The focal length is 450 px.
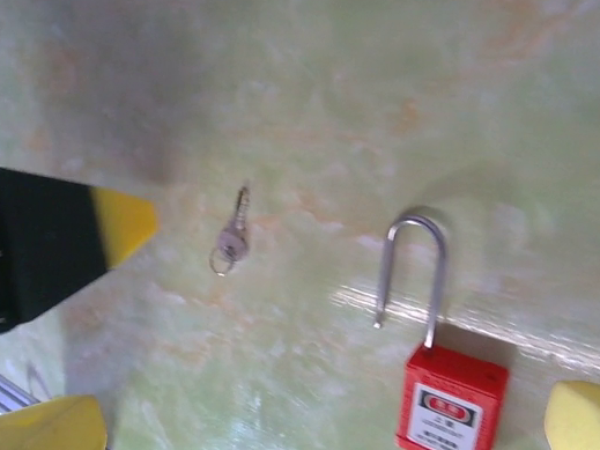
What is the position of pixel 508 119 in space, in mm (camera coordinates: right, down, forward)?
(75, -38, 159)

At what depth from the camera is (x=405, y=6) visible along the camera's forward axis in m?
0.168

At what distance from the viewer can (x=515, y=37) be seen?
151 mm

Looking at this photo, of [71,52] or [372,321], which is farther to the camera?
[71,52]

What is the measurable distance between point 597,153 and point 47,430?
169mm

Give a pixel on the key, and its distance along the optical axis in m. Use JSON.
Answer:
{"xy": [230, 237], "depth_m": 0.253}

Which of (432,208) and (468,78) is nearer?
(468,78)

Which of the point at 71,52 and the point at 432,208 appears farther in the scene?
the point at 71,52

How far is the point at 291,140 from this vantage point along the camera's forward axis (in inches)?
8.40

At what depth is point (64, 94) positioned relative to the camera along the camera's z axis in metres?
0.307

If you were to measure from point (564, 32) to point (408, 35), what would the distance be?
5.3 cm

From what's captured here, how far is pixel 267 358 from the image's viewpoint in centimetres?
26.3

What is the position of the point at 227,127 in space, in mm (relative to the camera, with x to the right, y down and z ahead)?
(-37, -50, 234)

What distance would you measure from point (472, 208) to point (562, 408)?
0.100 meters

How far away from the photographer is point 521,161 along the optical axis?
160mm

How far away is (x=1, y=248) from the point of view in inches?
6.72

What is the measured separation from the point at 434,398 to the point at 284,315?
3.64 inches

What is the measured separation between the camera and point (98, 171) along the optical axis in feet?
1.011
